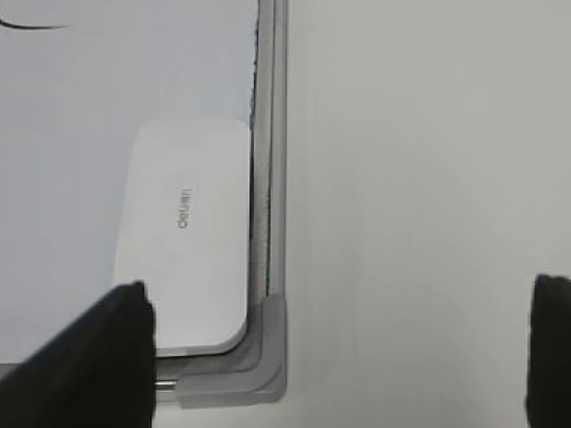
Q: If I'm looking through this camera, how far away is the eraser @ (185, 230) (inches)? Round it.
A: 14 inches
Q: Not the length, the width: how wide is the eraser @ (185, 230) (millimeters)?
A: 66 millimeters
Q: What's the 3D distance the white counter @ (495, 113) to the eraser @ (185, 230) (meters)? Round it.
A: 0.19 meters
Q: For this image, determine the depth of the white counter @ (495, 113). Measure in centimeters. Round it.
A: 44 centimeters
